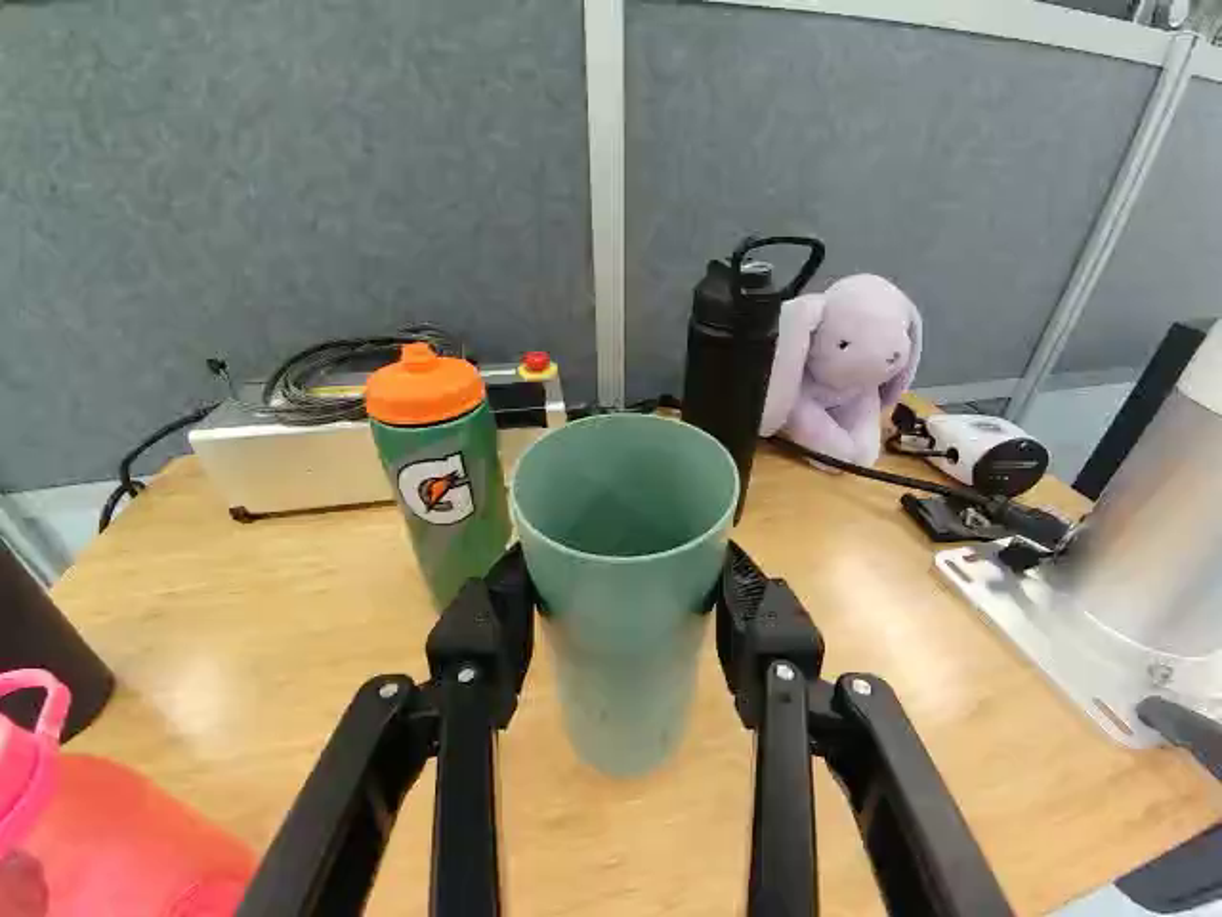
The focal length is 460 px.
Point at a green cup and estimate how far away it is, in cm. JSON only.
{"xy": [621, 497], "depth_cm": 20.0}
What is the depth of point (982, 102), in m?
0.592
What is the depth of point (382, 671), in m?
0.332
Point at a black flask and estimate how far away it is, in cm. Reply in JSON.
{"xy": [736, 304], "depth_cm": 32.6}
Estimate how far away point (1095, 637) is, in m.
0.343
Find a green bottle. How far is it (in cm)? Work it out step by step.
Location: (426, 402)
Endpoints: (394, 487), (497, 453)
Apparent size = √((497 − 394)² + (487 − 453)²) = 108 px
Physical size ≈ 6.6 cm
Depth = focal length × physical size ÷ apparent size = 460 × 6.6 ÷ 108 = 28.1 cm
